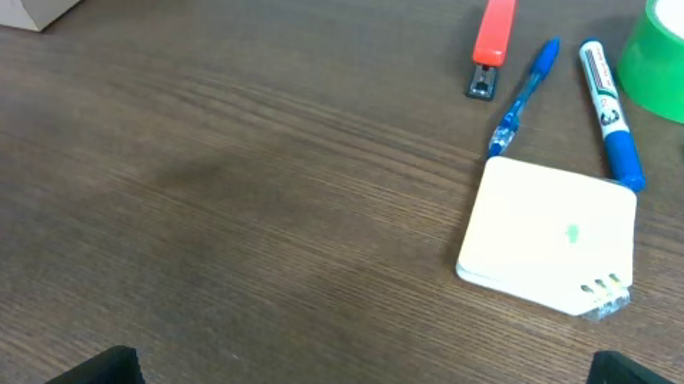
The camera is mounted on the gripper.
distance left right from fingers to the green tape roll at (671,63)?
Close to 19 cm right.
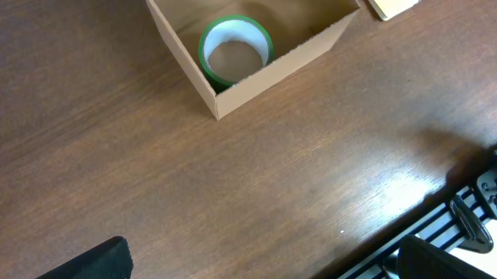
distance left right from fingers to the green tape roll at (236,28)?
Close to 4 cm left.
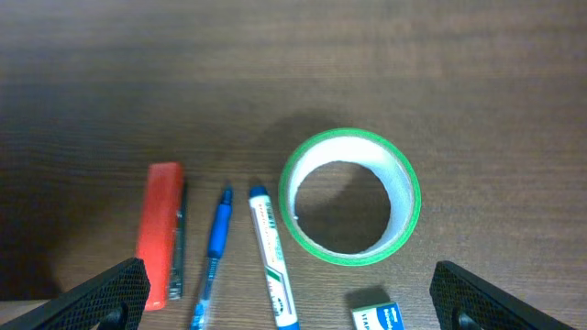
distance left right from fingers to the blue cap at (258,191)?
Close to 3 cm left.
